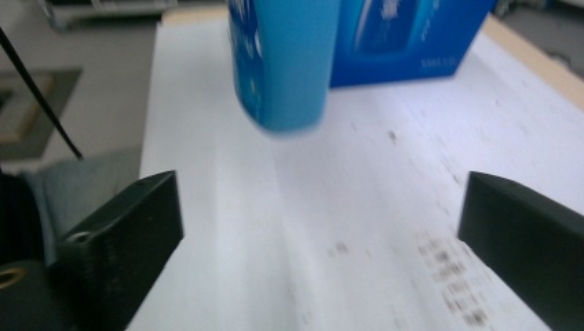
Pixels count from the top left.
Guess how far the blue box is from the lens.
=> 32 cm
